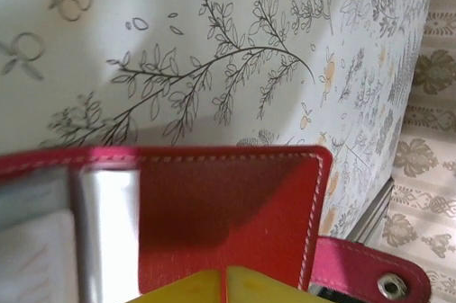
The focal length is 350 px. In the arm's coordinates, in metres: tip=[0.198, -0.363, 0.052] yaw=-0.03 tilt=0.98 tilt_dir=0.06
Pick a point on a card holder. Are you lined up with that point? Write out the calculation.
Card holder: at (228, 210)
Going straight down, the gripper lands at: (201, 274)
Offset right in the picture ≈ 0.008 m
Offset up in the picture ≈ 0.017 m
Picture right, in the arm's axes = (cos(yaw), sin(yaw)) = (cos(-0.03), sin(-0.03)) = (1.000, -0.030)
Picture up, in the arm's axes = (-sin(yaw), cos(yaw)) = (0.030, 1.000)
Move = offset right * picture right + offset up * picture up = 0.008 * (1.000, -0.030) + 0.017 * (0.030, 1.000) = (0.009, 0.017) m
New position = tip + move = (0.198, -0.363) + (0.009, 0.017) = (0.207, -0.346) m
Length of the move = sqrt(0.009^2 + 0.017^2) = 0.019 m
Lined up (within 0.02 m)? 0.019 < 0.02, so yes
